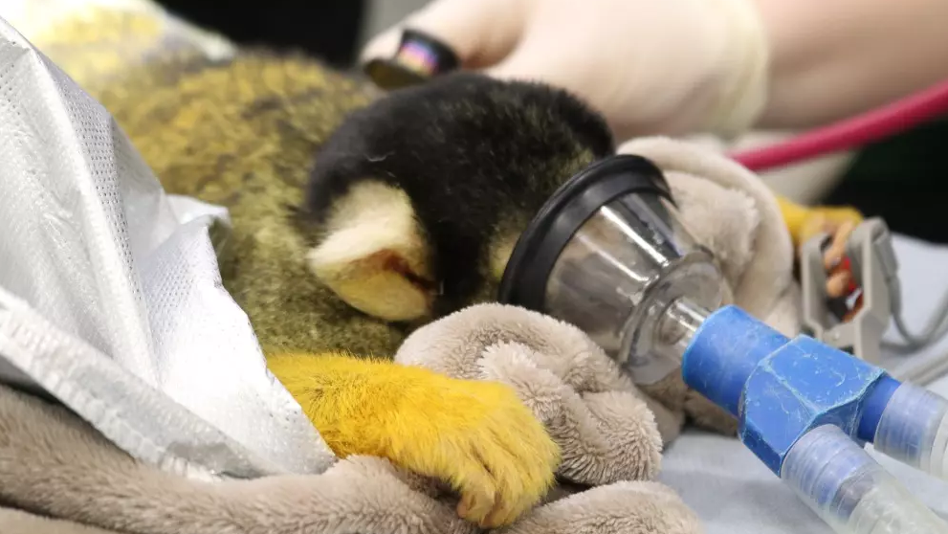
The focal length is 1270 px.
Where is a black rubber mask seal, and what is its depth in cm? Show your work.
Location: (570, 221)
Edges: (497, 296), (639, 156)
Apparent size = √((639 − 497)² + (296 − 156)²) = 199 px
Actual size ≈ 4.0 cm
Distance from the camera = focal length × actual size ÷ apparent size = 1270 × 4.0 ÷ 199 = 25.5 cm
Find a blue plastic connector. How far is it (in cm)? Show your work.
Location: (782, 383)
Edges: (686, 352), (881, 415)
Apparent size = √((881 − 686)² + (415 − 352)²) = 205 px
Actual size ≈ 3.8 cm
Distance from the camera = focal length × actual size ÷ apparent size = 1270 × 3.8 ÷ 205 = 23.5 cm
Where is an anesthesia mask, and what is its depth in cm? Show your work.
Location: (618, 266)
Edges: (551, 197), (687, 341)
Apparent size = √((687 − 551)² + (341 − 197)²) = 198 px
Actual size ≈ 4.1 cm
Distance from the camera = focal length × actual size ÷ apparent size = 1270 × 4.1 ÷ 198 = 26.3 cm
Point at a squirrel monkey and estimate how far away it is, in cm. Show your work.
Location: (370, 240)
Edges: (232, 60), (550, 485)
Apparent size = √((550 − 232)² + (485 − 60)²) = 531 px
Actual size ≈ 11.6 cm
Distance from the camera = focal length × actual size ÷ apparent size = 1270 × 11.6 ÷ 531 = 27.7 cm
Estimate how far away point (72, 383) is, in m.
0.204
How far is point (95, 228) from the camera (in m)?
0.224
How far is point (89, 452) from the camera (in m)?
0.206
